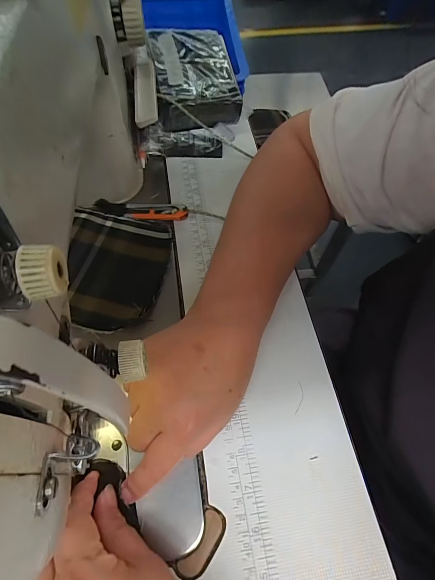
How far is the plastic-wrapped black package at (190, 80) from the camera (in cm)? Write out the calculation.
Edges: (195, 29), (195, 129)
Physical size ≈ 12.2 cm
Size in the image = 129 − 29 = 100 px
Focal length ≈ 330 px
Distance from the camera = focal length × physical size / size in the image = 330 × 12.2 / 100 = 40.3 cm
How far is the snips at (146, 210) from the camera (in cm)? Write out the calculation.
Edges: (92, 207), (188, 215)
Physical size ≈ 10.5 cm
Size in the image = √((188 − 92)² + (215 − 207)²) = 96 px
Distance from the camera = focal length × physical size / size in the image = 330 × 10.5 / 96 = 36.1 cm
